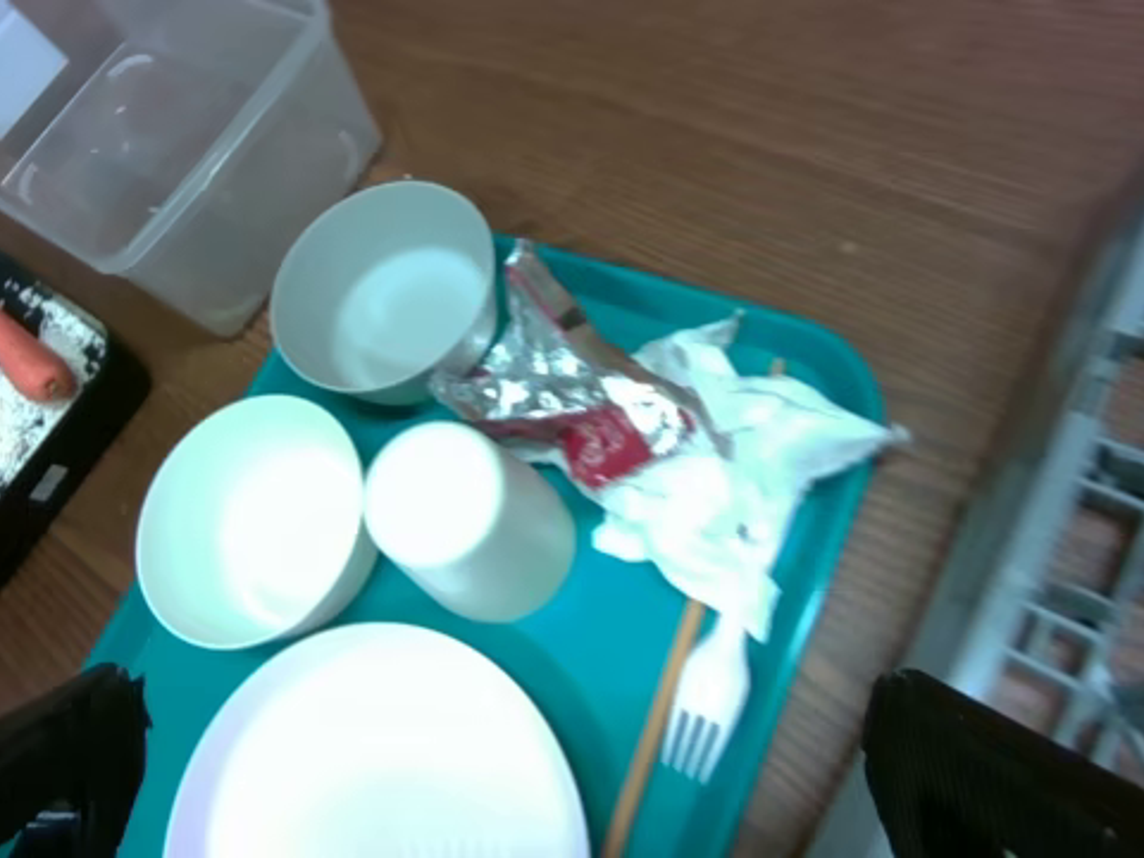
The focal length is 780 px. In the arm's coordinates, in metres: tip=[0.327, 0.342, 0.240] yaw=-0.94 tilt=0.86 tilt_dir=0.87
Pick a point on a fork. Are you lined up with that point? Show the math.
Fork: at (704, 692)
Going straight down, the gripper lands at: (668, 739)
Error right in the picture ≈ 0.015 m
Error up in the picture ≈ 0.017 m
Picture right, in the arm's axes = (cos(yaw), sin(yaw)) = (cos(-0.94), sin(-0.94)) = (0.590, -0.808)
Picture up, in the arm's axes = (-sin(yaw), cos(yaw)) = (0.808, 0.590)
Move = error right × picture right + error up × picture up = 0.015 × (0.590, -0.808) + 0.017 × (0.808, 0.590) = (0.023, -0.002) m
New position = tip + move = (0.327, 0.342) + (0.023, -0.002) = (0.350, 0.340) m
Distance to move = √(0.023² + (-0.002)²) = 0.023 m
Lined up (within 0.02 m)? 0.023 ≥ 0.02, so no
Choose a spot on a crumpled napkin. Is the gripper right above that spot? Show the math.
Crumpled napkin: at (737, 465)
Going straight down, the gripper lands at: (668, 739)
Error right in the picture ≈ 0.038 m
Error up in the picture ≈ 0.102 m
Picture right, in the arm's axes = (cos(yaw), sin(yaw)) = (cos(-0.94), sin(-0.94)) = (0.590, -0.808)
Picture up, in the arm's axes = (-sin(yaw), cos(yaw)) = (0.808, 0.590)
Move = error right × picture right + error up × picture up = 0.038 × (0.590, -0.808) + 0.102 × (0.808, 0.590) = (0.105, 0.029) m
New position = tip + move = (0.327, 0.342) + (0.105, 0.029) = (0.432, 0.371) m
Distance to move = √(0.105² + 0.029²) = 0.109 m
Lined up (within 0.02 m)? 0.109 ≥ 0.02, so no
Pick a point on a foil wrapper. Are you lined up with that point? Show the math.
Foil wrapper: at (568, 392)
Going straight down, the gripper lands at: (668, 739)
Error right in the picture ≈ -0.026 m
Error up in the picture ≈ 0.132 m
Picture right, in the arm's axes = (cos(yaw), sin(yaw)) = (cos(-0.94), sin(-0.94)) = (0.590, -0.808)
Picture up, in the arm's axes = (-sin(yaw), cos(yaw)) = (0.808, 0.590)
Move = error right × picture right + error up × picture up = -0.026 × (0.590, -0.808) + 0.132 × (0.808, 0.590) = (0.091, 0.099) m
New position = tip + move = (0.327, 0.342) + (0.091, 0.099) = (0.418, 0.441) m
Distance to move = √(0.091² + 0.099²) = 0.134 m
Lined up (within 0.02 m)? 0.134 ≥ 0.02, so no
